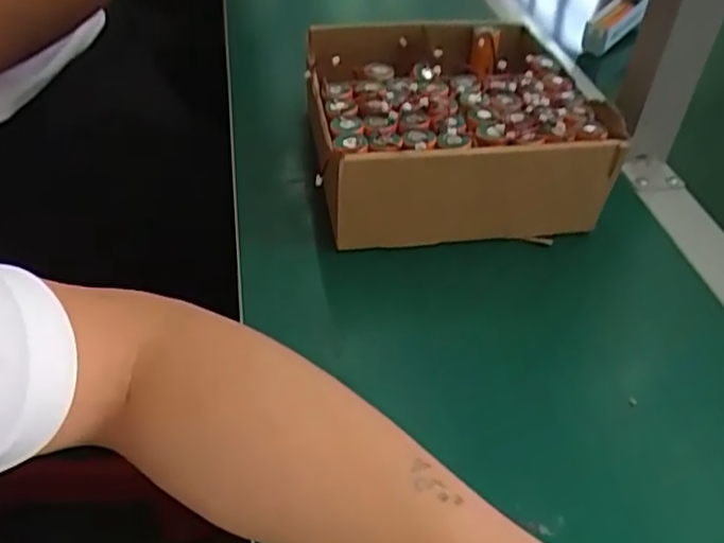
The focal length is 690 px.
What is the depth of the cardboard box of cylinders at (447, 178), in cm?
48.8
